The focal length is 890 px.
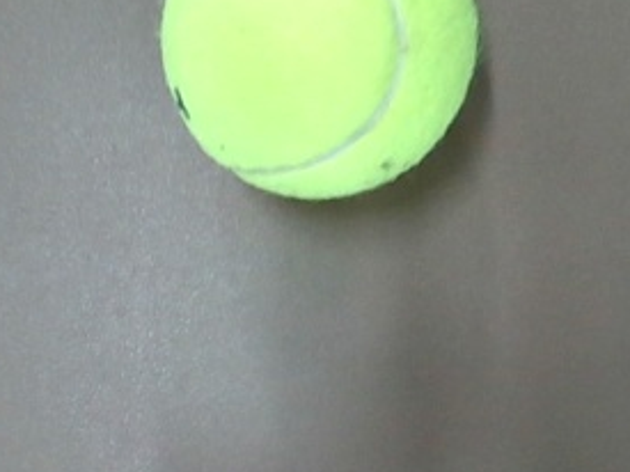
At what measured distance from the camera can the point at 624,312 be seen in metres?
0.22

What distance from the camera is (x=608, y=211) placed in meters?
0.23

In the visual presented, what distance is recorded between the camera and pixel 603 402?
0.22 meters

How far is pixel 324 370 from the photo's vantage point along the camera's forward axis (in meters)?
0.22

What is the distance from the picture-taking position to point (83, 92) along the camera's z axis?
0.23m

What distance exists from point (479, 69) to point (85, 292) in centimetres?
11.3

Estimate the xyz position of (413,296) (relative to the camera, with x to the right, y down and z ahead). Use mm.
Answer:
(24, 16, 224)

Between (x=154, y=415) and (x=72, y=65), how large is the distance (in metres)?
0.09

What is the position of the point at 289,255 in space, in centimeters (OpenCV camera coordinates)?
(-0.6, 0.5, 22.3)

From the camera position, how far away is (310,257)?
223 mm

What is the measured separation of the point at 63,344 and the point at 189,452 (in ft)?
0.14

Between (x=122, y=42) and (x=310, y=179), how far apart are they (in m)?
0.08

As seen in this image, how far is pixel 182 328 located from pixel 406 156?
0.08 metres

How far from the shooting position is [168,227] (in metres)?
0.22

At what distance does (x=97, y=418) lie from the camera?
21.9cm

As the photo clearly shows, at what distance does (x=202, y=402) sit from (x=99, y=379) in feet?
0.09

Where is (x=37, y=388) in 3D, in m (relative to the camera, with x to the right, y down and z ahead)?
(-0.071, 0.039, 0.220)

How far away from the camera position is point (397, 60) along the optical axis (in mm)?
160
